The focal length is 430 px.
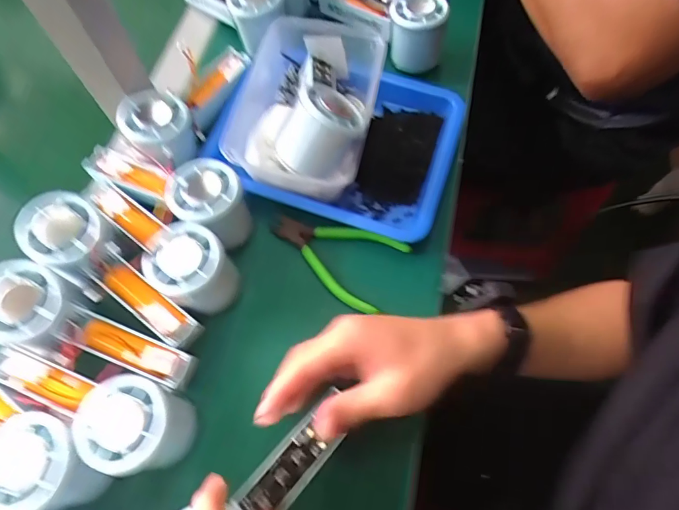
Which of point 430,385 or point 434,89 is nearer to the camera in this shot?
point 430,385

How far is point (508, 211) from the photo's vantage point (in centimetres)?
94.2

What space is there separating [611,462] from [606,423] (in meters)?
0.03

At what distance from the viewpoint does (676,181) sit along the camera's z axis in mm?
1025

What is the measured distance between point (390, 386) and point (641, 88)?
35.9 cm

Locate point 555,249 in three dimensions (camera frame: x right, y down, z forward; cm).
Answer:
(50.9, -1.3, 100.9)

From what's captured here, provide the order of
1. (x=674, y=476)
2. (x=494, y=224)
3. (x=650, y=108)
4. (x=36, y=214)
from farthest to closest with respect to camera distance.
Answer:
(x=494, y=224), (x=650, y=108), (x=36, y=214), (x=674, y=476)

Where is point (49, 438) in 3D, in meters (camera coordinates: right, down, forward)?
(-0.182, 0.115, 0.269)

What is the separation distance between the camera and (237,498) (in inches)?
10.52

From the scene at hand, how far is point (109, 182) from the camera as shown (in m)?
0.38

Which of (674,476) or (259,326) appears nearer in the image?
(674,476)

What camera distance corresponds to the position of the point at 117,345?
1.054 ft

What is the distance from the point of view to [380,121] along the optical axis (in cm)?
43.7

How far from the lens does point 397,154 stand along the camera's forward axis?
42.0 cm

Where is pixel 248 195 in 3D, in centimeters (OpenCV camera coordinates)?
(-8.1, -5.3, 38.3)

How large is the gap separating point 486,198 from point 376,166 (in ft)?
1.75

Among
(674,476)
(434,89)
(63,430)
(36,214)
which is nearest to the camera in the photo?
(674,476)

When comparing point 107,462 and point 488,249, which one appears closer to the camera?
point 107,462

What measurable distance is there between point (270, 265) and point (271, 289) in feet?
0.07

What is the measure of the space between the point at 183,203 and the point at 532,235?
0.84 metres

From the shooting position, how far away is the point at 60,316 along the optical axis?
1.018ft

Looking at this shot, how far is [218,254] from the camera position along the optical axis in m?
0.32

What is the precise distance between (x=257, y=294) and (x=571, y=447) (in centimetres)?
31.7
